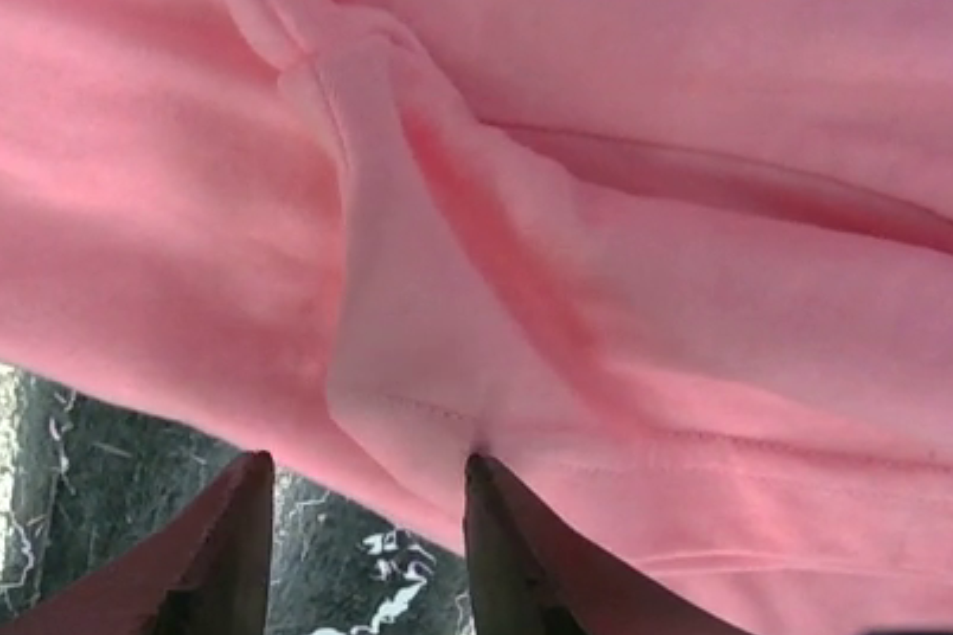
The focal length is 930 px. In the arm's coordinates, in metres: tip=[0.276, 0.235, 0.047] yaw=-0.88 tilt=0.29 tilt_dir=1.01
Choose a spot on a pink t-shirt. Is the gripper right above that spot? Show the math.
Pink t-shirt: pixel (636, 136)
Where the gripper would land: (370, 431)
Gap right in the picture ≈ 0.041 m
Gap up in the picture ≈ 0.045 m
Picture right, in the arm's axes = (cos(yaw), sin(yaw)) = (cos(-0.88), sin(-0.88)) = (0.637, -0.771)
Picture up, in the arm's axes = (-sin(yaw), cos(yaw)) = (0.771, 0.637)
Move = gap right * picture right + gap up * picture up = 0.041 * (0.637, -0.771) + 0.045 * (0.771, 0.637) = (0.061, -0.003) m
New position = tip + move = (0.276, 0.235) + (0.061, -0.003) = (0.337, 0.232) m
Distance to move = sqrt(0.061^2 + (-0.003)^2) = 0.061 m
Lined up (within 0.02 m)? 0.061 >= 0.02, so no
